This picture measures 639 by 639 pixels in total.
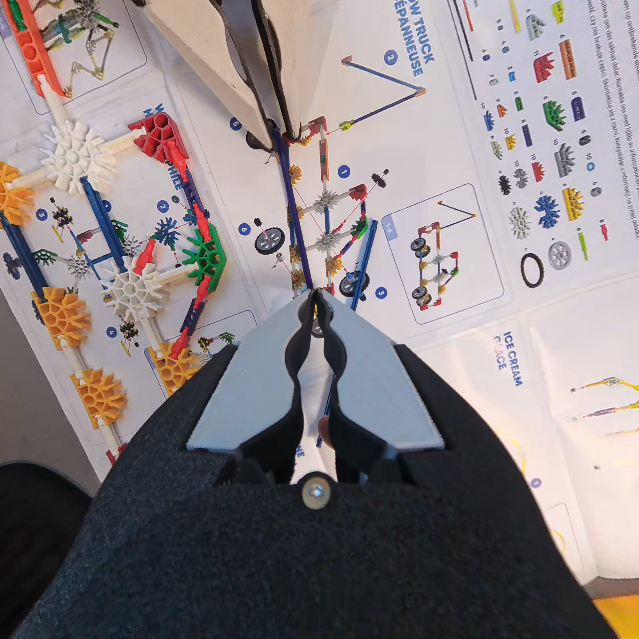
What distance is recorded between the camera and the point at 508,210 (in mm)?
147

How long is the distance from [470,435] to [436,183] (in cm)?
13.4

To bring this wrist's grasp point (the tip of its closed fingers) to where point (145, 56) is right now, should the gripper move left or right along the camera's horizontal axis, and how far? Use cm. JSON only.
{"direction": "left", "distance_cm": 9.3}

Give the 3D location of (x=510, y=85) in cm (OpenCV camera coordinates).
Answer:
(9.9, -12.2, 14.0)

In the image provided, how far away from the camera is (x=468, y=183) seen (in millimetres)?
147

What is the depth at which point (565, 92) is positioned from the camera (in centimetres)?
13.8

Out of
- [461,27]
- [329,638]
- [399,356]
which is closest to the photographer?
[329,638]

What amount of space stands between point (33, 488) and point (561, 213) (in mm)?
355

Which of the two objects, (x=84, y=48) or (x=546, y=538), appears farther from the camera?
(x=84, y=48)

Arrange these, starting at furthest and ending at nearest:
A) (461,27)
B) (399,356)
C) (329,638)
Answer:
(461,27) → (399,356) → (329,638)

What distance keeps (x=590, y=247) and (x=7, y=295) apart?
343 millimetres

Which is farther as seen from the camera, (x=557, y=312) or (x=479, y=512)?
(x=557, y=312)

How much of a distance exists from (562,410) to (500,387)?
1.55 inches

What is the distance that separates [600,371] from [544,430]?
0.152ft

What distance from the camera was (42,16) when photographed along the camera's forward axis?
14.3cm

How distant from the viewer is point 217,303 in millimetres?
162

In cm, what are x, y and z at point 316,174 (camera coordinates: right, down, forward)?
(-0.2, -8.1, 14.9)

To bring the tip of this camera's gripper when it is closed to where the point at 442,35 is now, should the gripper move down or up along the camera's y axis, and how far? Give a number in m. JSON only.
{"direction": "up", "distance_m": 0.131}

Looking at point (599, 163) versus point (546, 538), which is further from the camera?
point (599, 163)

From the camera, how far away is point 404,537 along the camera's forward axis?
4.6 centimetres

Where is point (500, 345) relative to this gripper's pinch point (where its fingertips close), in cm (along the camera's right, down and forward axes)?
(10.6, 3.0, 0.5)

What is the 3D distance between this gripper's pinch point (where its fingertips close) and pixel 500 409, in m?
0.130

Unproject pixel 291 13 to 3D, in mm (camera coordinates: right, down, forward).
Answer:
(-11, -118, 104)

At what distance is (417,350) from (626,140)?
0.152 meters

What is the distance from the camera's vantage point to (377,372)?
3.31 inches

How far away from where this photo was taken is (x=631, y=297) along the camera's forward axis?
0.150 m

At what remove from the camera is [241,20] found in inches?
5.49
